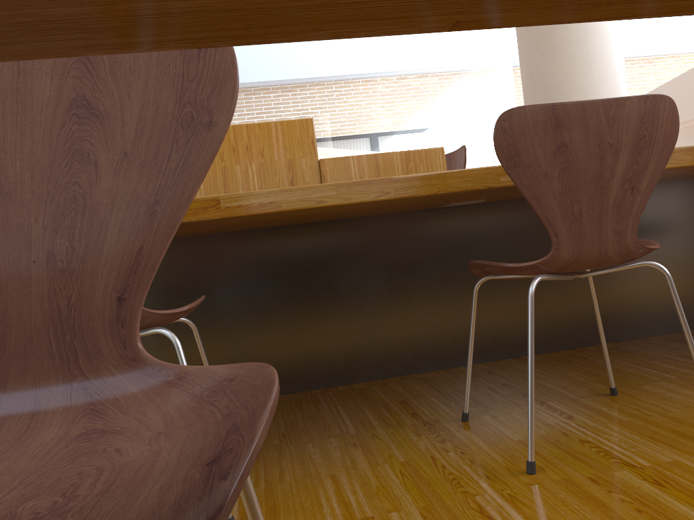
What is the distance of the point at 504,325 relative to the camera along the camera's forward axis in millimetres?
2110

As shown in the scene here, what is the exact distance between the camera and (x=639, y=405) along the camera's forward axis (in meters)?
1.45

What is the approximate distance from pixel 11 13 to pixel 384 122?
6.89 meters

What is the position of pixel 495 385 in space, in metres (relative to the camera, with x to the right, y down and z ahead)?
(0.44, 0.37, 1.79)

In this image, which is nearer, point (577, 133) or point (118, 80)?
point (118, 80)

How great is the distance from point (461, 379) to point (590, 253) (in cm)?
82

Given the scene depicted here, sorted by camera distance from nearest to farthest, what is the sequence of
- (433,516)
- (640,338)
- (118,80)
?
(118,80) < (433,516) < (640,338)

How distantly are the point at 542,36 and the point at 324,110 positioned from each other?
4.45 m

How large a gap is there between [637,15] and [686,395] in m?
1.49

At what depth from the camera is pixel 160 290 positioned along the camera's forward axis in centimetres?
193

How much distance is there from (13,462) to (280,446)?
3.78 feet

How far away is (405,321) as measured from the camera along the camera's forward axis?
6.74 ft

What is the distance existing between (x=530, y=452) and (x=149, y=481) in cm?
100

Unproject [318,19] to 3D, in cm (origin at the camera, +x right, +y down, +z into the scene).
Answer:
(-1, -9, 22)

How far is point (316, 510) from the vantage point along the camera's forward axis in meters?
1.09

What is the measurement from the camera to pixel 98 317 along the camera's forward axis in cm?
47

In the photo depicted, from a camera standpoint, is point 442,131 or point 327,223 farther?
point 442,131

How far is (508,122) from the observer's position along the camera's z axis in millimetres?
1132

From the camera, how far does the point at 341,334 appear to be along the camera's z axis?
2020mm

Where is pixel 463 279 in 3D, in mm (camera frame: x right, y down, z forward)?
(403, 69, 2085)

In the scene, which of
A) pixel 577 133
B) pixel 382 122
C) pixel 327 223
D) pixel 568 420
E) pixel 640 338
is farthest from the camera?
pixel 382 122

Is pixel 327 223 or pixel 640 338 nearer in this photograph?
pixel 327 223

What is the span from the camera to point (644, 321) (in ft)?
7.20
